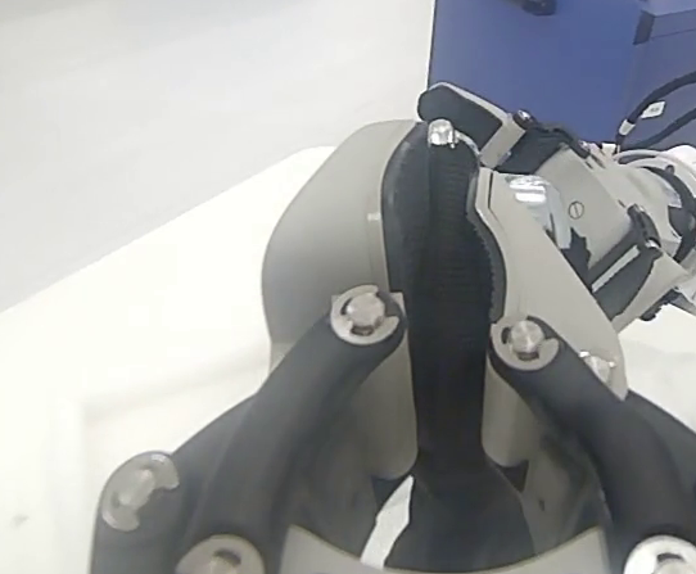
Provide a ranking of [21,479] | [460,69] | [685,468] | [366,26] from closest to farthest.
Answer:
[685,468] → [21,479] → [460,69] → [366,26]

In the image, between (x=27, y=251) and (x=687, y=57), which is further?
(x=27, y=251)

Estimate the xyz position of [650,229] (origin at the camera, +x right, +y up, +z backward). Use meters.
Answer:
(0.129, 0.023, -0.248)

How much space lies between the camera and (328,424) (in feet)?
0.286

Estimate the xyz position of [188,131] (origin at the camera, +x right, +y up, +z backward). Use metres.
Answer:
(-0.490, 0.477, -1.933)

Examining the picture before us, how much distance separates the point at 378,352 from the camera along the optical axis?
9.2 cm

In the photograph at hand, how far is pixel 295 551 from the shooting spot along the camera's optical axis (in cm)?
7.1

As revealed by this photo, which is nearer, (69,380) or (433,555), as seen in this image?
(433,555)

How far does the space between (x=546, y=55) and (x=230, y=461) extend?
818mm

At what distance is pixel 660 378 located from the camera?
50.7cm

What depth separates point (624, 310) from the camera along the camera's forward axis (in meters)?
0.243

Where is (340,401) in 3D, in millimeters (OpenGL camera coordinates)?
(-1, -15, -89)

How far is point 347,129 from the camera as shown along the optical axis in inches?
78.08

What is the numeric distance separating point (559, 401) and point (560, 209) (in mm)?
221

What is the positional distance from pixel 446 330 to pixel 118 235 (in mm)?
1596

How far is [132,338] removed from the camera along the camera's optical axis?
21.73 inches

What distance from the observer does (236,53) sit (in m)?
2.327

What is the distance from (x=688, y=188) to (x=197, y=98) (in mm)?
1987

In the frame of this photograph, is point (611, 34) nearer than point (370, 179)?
No

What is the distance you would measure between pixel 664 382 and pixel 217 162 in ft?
5.032

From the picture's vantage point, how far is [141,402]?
0.481 meters

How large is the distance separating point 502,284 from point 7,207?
1.793 metres

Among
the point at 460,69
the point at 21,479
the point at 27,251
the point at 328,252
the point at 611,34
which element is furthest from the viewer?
the point at 27,251
